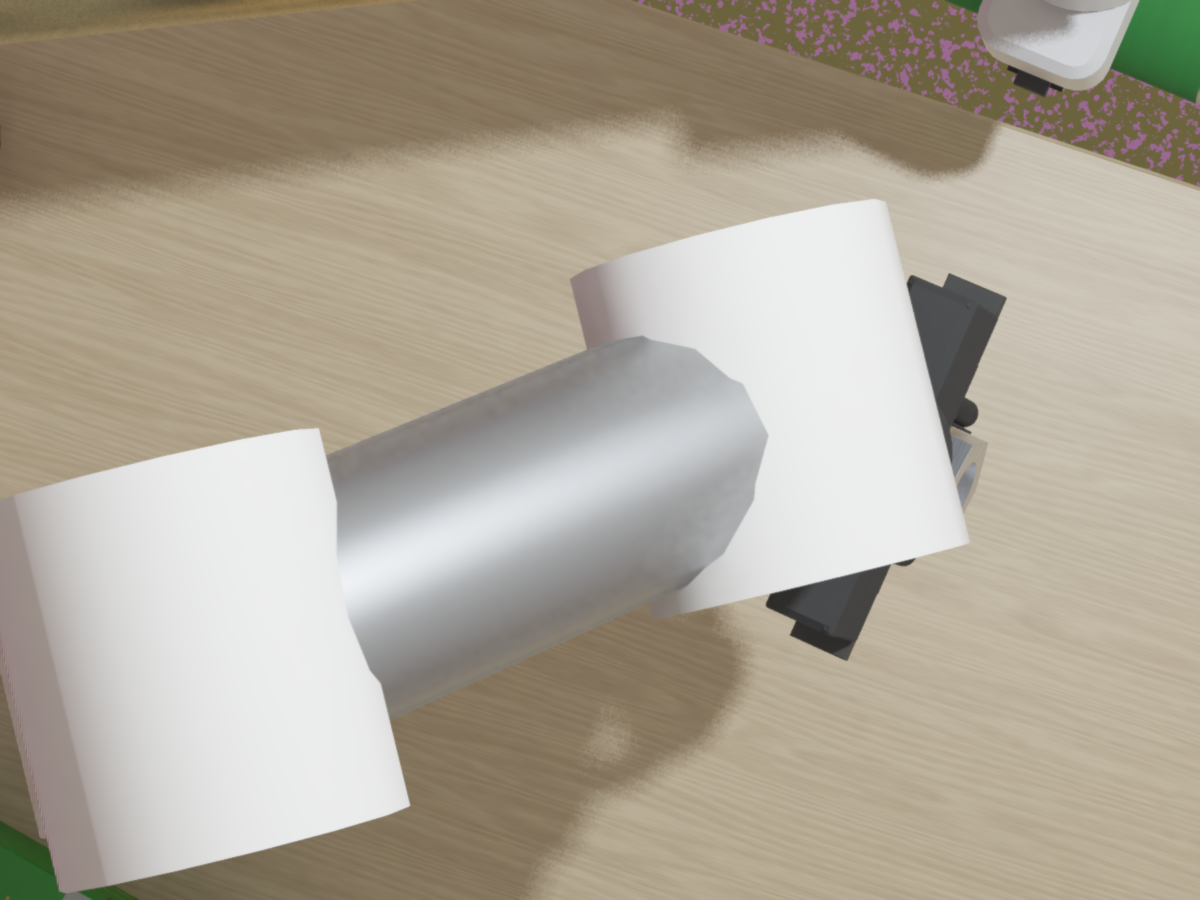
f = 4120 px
What's the z-distance of the spot at column 1122, row 398 from the camera?
A. 3.7 feet B. 5.8 feet
B
What's the z-distance of the spot at column 1130, row 53 from the camera?
A. 8.1 feet B. 5.4 feet
B
What's the z-distance of the spot at column 1038, row 632 from the camera?
A. 2.6 feet B. 5.8 feet
B
What's the z-distance of the spot at column 194, row 834 from the camera?
A. 0.9 feet B. 1.7 feet C. 3.4 feet D. 0.4 feet
C
What's the z-distance of the spot at column 782, row 704 from the camera?
A. 8.8 feet B. 5.8 feet C. 3.8 feet
B
What's the z-distance of the spot at column 220, row 863 from the camera?
A. 10.8 feet B. 5.7 feet
B
does the spot at column 982, row 647 exceed 10 feet in distance from the camera
A. No B. Yes
A
Find the real distance, not the image one, between the spot at column 782, row 704 and the spot at column 1122, row 398.
A. 0.6 feet B. 0.3 feet
A
